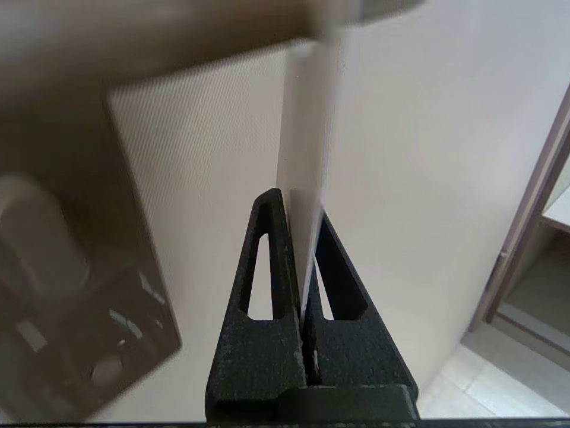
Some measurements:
Depth-wise, the spot at pixel 526,185 exceeds the spot at pixel 74,387 by 68 cm.
Comparing how far the spot at pixel 214,273 and the spot at pixel 519,19 are from the camera, the nearer is the spot at pixel 214,273.
The camera sees the spot at pixel 24,224 at a depth of 11 cm.
The spot at pixel 132,255 is at a depth of 16 cm.
distance from the spot at pixel 526,88 to the spot at pixel 74,387 is roughly 63 cm
The spot at pixel 526,88 lies at roughly 56 cm from the camera.
The real-world distance between the spot at pixel 214,273 and the spot at pixel 24,224 is approximately 13 cm.
